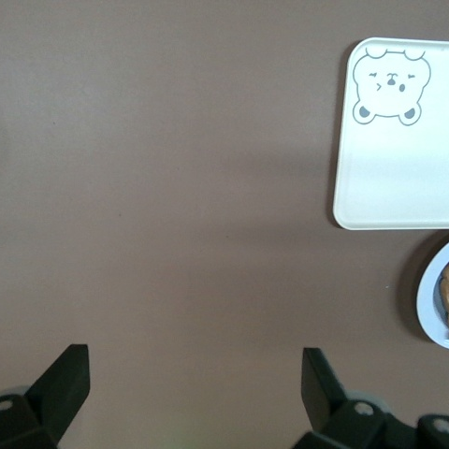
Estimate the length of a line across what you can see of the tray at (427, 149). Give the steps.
Physical size ≈ 27.0 cm
Opposite edges: (424, 41), (424, 227)
Size in pixels = 227 − 41 = 186 px
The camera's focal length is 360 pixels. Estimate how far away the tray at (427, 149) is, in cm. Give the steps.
Depth = focal length × physical size ÷ size in pixels = 360 × 27.0 ÷ 186 = 52.3 cm
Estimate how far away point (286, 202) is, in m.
0.54
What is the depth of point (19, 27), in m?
0.44
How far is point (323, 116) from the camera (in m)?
0.51
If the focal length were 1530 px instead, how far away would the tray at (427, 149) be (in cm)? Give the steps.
Depth = focal length × physical size ÷ size in pixels = 1530 × 27.0 ÷ 186 = 222.1 cm
